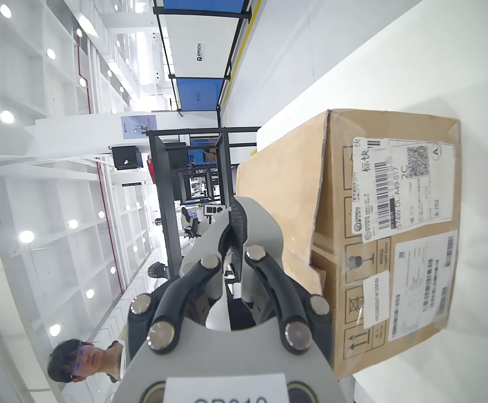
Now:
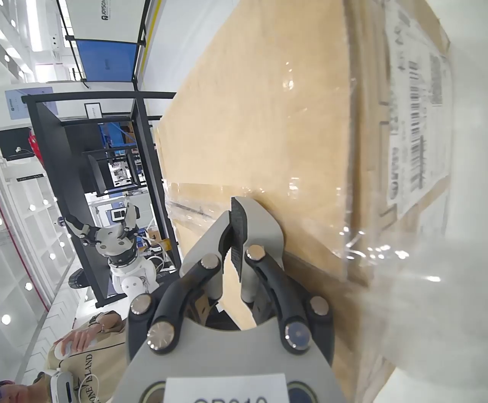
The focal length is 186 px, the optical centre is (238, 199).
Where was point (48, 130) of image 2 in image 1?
[159, 154]
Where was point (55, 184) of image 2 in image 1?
[159, 193]
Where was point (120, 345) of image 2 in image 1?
hidden
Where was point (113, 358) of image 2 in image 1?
hidden
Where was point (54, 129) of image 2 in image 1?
[162, 154]
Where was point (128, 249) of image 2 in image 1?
hidden
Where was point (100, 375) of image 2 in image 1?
hidden
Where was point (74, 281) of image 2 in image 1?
[152, 271]
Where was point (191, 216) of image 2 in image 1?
hidden
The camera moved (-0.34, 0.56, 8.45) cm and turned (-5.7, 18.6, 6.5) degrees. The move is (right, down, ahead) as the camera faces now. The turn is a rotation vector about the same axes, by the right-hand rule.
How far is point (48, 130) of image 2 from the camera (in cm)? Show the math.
Match in image 1: (159, 154)
Lens distortion: too large to triangulate
Depth ~ 55.6 cm
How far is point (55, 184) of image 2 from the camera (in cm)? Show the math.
Match in image 1: (159, 193)
Lens distortion: too large to triangulate
Depth ~ 55.5 cm
